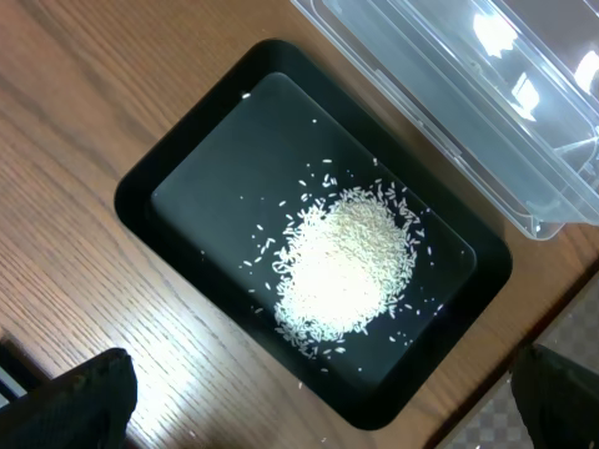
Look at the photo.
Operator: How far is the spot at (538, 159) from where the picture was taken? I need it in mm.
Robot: 262 millimeters
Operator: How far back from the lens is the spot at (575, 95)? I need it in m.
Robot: 0.352 meters
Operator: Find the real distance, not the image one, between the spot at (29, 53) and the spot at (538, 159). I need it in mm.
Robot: 404 millimeters
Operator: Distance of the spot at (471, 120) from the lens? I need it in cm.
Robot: 30.1 centimeters
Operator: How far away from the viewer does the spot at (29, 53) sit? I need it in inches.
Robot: 13.6 inches
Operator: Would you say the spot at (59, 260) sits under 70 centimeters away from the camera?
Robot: yes
